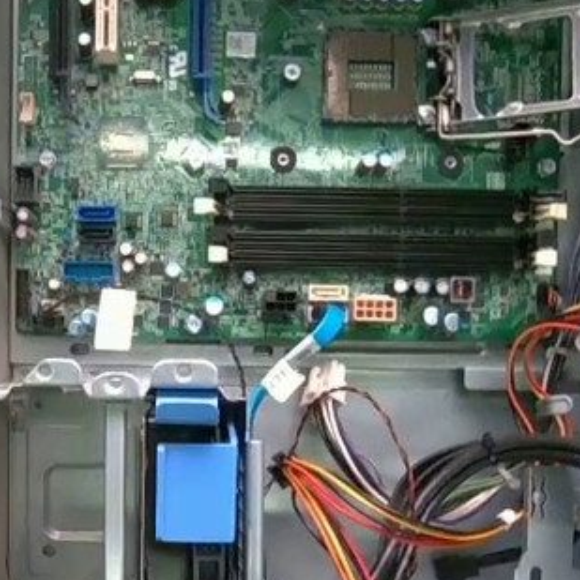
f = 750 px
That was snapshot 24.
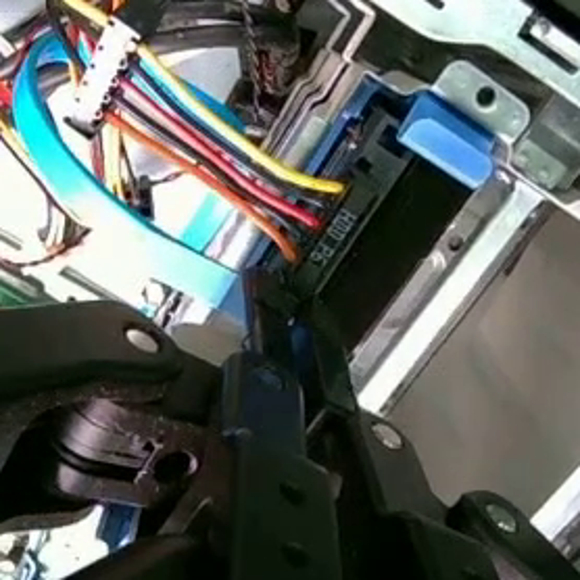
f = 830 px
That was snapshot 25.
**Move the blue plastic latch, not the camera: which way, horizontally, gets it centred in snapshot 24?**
right

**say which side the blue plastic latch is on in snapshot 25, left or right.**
right

